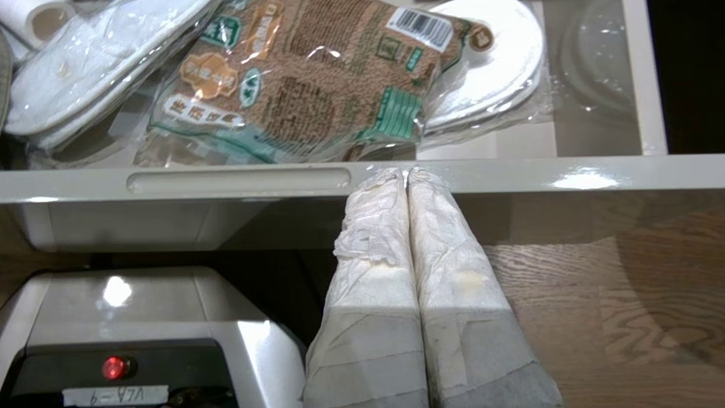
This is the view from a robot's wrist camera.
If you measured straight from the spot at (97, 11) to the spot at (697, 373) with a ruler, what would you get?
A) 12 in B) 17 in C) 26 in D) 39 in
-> D)
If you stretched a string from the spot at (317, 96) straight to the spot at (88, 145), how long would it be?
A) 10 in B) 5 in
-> A)
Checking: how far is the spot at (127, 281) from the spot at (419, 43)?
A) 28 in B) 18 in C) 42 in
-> B)
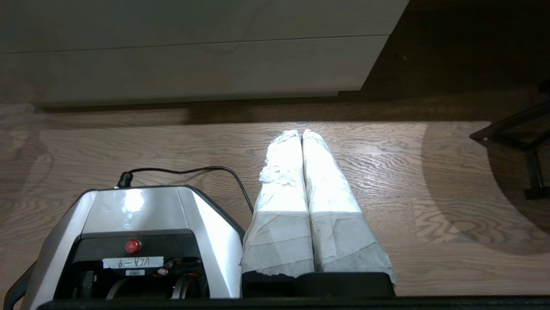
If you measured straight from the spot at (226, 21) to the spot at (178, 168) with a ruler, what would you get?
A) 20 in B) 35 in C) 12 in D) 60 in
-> A)
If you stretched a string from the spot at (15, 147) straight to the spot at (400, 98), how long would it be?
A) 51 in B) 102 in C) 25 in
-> A)
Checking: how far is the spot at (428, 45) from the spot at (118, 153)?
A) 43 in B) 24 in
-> A)
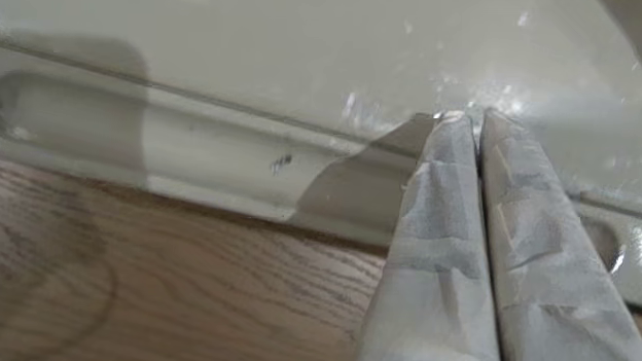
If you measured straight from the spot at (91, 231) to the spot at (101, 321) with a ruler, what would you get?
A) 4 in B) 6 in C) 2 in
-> A)
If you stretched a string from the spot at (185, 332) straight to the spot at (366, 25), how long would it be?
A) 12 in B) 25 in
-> B)
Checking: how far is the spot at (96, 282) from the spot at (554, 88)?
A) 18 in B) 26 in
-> B)
